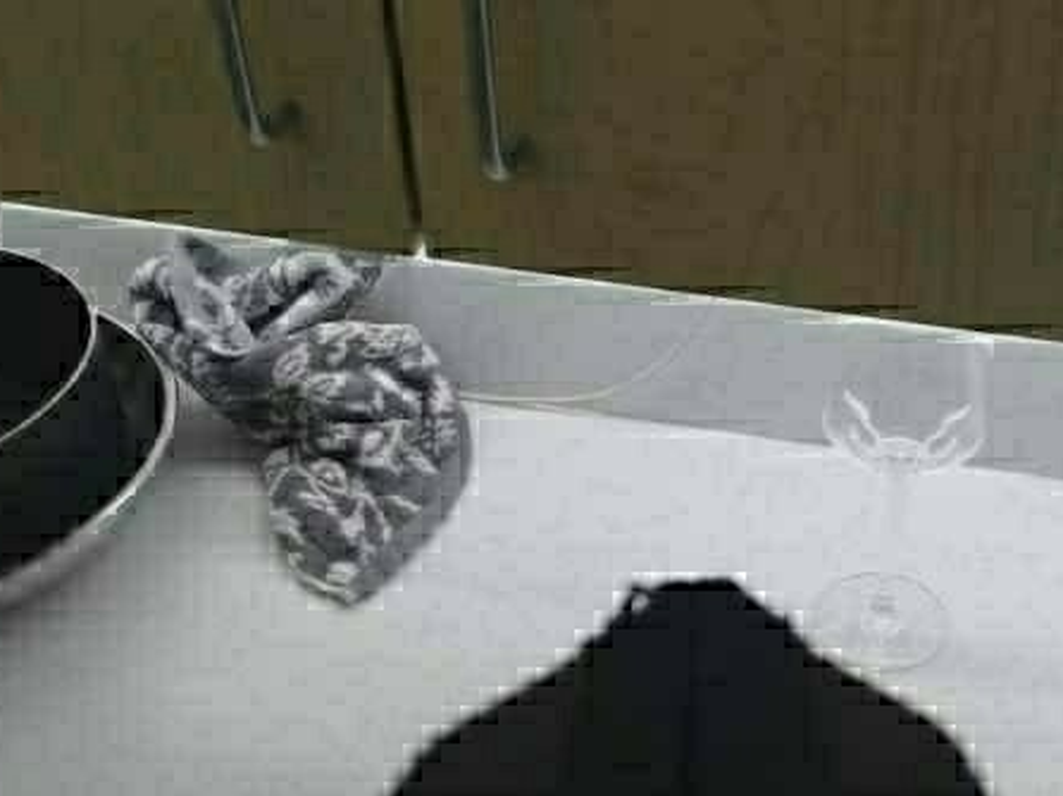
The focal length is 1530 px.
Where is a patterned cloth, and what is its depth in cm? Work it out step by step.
Location: (346, 399)
Edge pixels: (236, 263), (416, 543)
Apparent size = √((416 − 236)² + (543 − 263)²) = 333 px
Physical size ≈ 17.7 cm
Depth = focal length × physical size / apparent size = 1530 × 17.7 / 333 = 81.3 cm
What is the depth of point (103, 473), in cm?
75.0
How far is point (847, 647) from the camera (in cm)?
77.9
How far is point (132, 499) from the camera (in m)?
0.755
